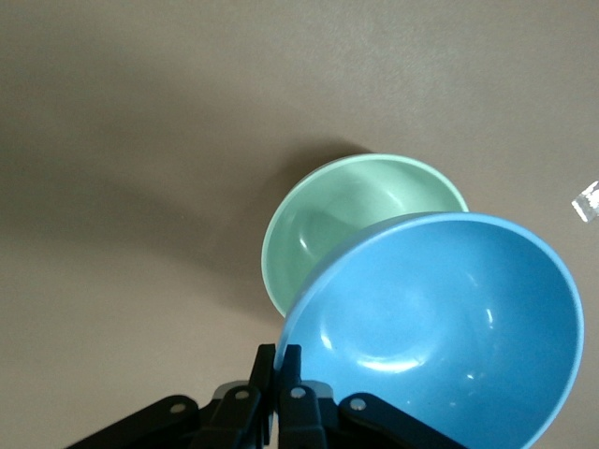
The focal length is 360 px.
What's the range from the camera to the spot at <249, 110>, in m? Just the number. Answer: 0.240
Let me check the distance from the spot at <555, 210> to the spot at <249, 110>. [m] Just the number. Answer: 0.251
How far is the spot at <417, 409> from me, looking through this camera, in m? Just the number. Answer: 0.177
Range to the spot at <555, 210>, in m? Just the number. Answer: 0.289
